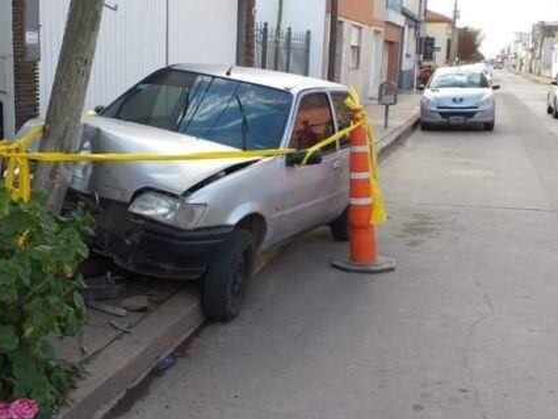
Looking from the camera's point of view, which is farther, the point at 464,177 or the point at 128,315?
the point at 464,177

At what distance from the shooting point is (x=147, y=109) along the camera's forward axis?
6.48m

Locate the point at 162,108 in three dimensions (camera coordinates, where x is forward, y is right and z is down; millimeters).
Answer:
(6446, -930, -804)

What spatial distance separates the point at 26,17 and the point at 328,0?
16726mm

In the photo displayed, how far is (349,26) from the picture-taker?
85.7 ft

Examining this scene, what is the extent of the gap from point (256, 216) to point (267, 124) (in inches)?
34.5

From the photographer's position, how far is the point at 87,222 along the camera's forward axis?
3.97 m

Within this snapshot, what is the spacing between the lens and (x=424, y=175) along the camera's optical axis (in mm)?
12896

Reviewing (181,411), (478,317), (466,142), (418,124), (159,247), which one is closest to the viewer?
(181,411)

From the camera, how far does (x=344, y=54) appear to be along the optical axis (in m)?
25.4

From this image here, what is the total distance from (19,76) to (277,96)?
2.67 m

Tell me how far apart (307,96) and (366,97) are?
23981 mm

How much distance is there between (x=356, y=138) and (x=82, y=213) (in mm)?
3381

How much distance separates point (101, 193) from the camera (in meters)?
5.23

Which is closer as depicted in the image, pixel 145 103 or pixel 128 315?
pixel 128 315

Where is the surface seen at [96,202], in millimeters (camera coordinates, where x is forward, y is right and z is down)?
(5244, -1184, -43)

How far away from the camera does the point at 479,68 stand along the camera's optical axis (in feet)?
70.6

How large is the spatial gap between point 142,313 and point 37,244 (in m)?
1.81

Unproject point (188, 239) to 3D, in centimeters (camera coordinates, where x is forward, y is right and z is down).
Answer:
(504, -56, 19)

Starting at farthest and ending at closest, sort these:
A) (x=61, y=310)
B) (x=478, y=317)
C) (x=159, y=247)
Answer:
(x=478, y=317), (x=159, y=247), (x=61, y=310)

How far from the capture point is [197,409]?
4.29 meters

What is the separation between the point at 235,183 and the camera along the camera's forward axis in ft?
17.7

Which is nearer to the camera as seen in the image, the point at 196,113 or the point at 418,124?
the point at 196,113
